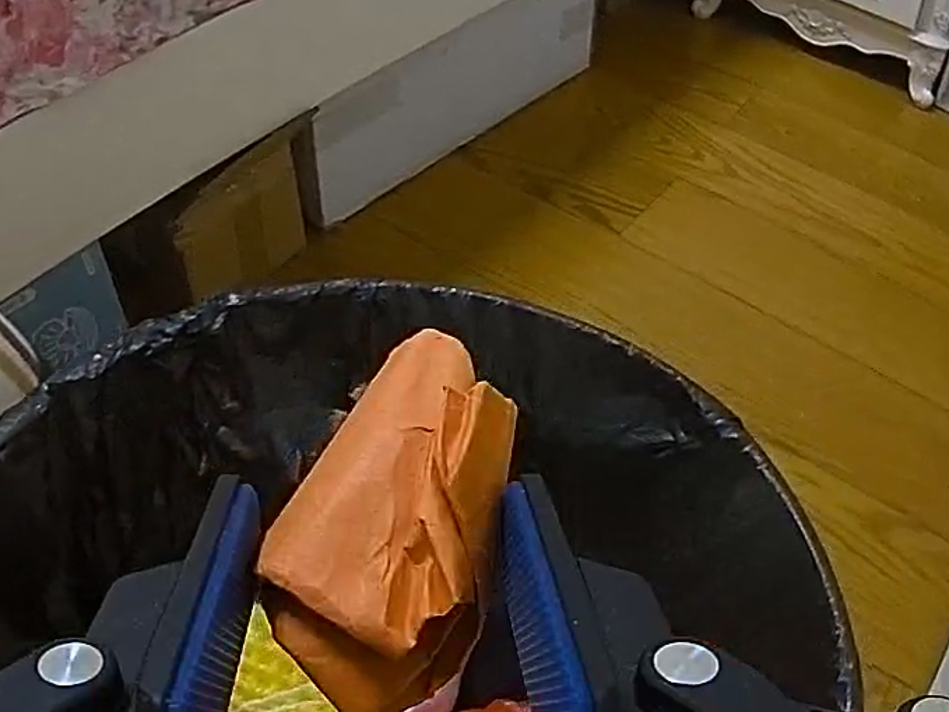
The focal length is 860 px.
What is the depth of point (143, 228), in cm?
94.0
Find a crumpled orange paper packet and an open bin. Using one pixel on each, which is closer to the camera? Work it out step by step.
Crumpled orange paper packet: pixel (400, 508), depth ~ 10.9 cm
Open bin: pixel (45, 449), depth ~ 26.1 cm
Compare the depths: 10.9 < 26.1
Closer: crumpled orange paper packet
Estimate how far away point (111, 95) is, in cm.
76.4
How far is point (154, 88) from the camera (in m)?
0.80
